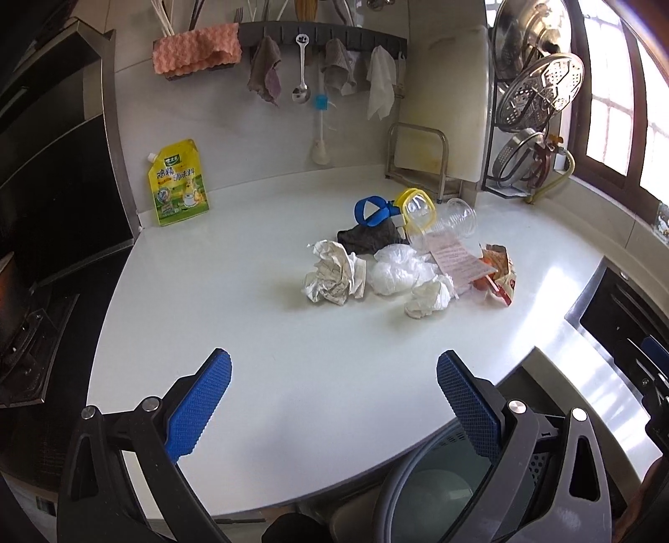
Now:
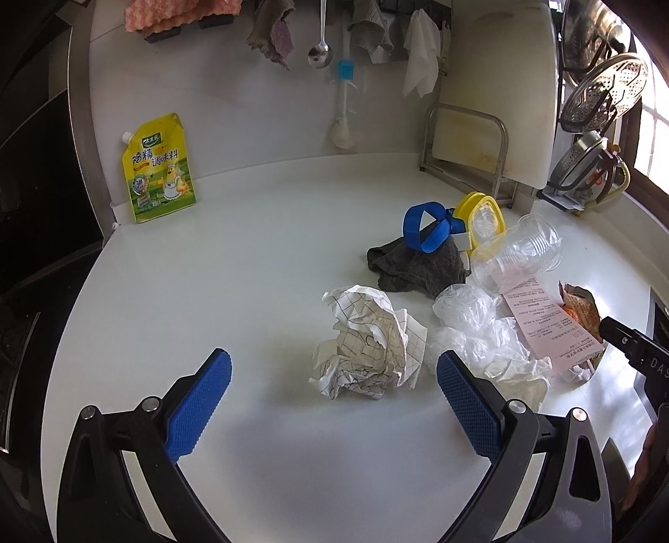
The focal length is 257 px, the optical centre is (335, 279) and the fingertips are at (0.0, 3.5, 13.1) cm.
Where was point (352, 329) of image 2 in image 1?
[322, 259]
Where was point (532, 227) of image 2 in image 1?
[451, 207]
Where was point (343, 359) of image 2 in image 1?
[320, 279]
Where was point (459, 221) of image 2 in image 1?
[396, 207]
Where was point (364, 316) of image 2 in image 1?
[328, 252]
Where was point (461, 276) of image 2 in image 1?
[397, 241]
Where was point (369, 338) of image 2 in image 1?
[333, 266]
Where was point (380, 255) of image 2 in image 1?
[344, 233]
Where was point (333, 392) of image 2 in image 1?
[315, 296]
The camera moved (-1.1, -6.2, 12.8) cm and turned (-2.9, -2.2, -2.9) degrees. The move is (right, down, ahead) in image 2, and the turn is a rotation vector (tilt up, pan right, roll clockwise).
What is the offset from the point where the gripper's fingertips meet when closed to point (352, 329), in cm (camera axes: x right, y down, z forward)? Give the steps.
Match in image 1: (322, 259)
Lens distortion: small
Corrected for the turn = (322, 259) rotated by (2.9, 2.2, 2.9) degrees = (333, 245)
Parallax in y = 245 - 329 = -84 px
Pixels from centre = 245 - 279 = -34 px
Depth = (focal length * move down - pixels from centre * move ahead) / parallax = (257 * (-6.2) - (-34) * 12.8) / (-84) = (-1593.4 - (-435.2)) / (-84) = -1158.2 / (-84) = 13.8 cm
Right of the camera = (x - centre x) * depth / focal length = (352 - 335) * 13.8 / 257 = 0.9 cm
Down from the camera = (y - centre y) * depth / focal length = (329 - 279) * 13.8 / 257 = 2.7 cm
From the fingertips = (right, down, depth) - fingertips = (0.9, 2.7, 13.8) - (0.0, 3.5, 13.1) = (0.9, -0.8, 0.7) cm
If I closed now, would that point be between the fingertips? maybe
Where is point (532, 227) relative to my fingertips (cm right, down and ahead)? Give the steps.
Match in image 1: (451, 207)
Lens distortion: too large to triangulate
Estimated depth: about 20.2 cm
Right of the camera: about 20.2 cm
Down from the camera: about -5.3 cm
From the fingertips = (right, down, depth) - fingertips = (20.2, -5.3, 20.2) - (0.0, 3.5, 13.1) = (20.2, -8.8, 7.1) cm
If I closed now, would that point be between the fingertips? no
